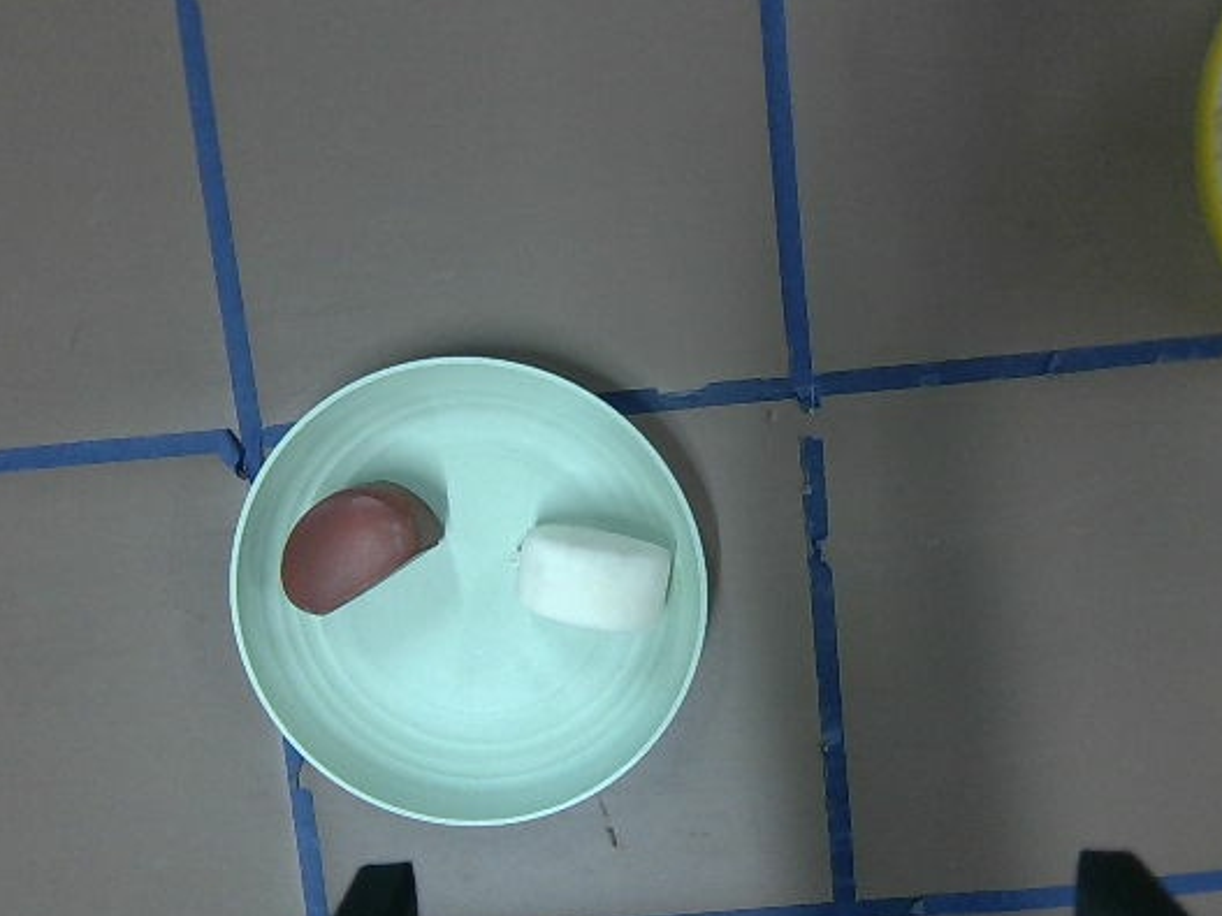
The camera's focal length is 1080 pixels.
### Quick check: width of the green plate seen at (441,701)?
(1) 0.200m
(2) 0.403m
1

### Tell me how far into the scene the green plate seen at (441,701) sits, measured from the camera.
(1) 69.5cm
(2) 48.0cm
2

